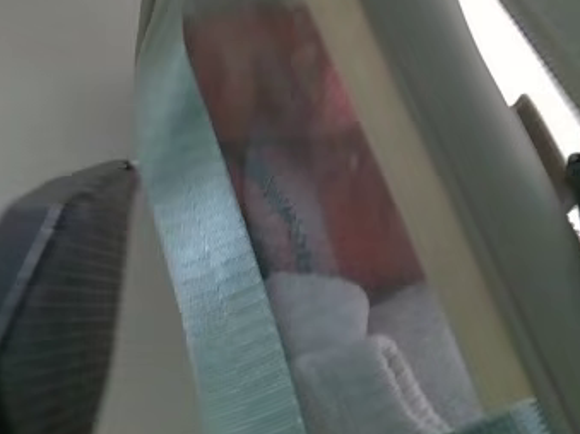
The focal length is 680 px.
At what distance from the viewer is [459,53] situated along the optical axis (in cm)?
8.5

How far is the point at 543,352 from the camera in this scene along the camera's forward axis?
0.251ft

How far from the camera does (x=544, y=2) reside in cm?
11.8

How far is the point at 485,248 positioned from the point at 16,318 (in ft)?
0.168

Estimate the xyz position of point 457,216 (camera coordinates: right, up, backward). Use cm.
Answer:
(2.0, 0.0, -8.1)

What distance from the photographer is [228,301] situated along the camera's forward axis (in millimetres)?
151

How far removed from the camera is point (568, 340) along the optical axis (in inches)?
3.05

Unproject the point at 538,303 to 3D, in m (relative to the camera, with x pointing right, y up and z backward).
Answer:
(0.028, -0.010, -0.078)

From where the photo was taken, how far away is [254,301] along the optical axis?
0.482 ft

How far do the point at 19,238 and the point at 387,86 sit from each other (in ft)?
0.156

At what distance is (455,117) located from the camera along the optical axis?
0.083m

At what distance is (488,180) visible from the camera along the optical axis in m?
0.082

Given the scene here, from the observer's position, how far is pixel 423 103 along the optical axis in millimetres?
84

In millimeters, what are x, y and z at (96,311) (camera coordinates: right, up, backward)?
(-23, -11, -83)
